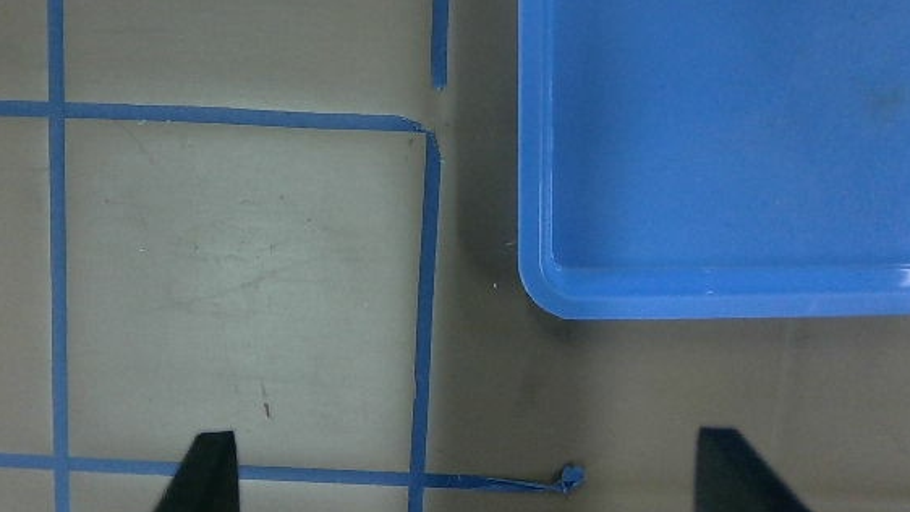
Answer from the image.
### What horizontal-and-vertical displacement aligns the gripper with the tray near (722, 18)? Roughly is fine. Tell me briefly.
Slide 0.18 m to the right and 0.11 m up.

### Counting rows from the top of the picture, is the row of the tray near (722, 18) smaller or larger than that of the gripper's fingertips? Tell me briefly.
The row number is smaller for the tray near (722, 18).

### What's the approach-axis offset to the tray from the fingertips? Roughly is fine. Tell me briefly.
That'd be 0.32 m.

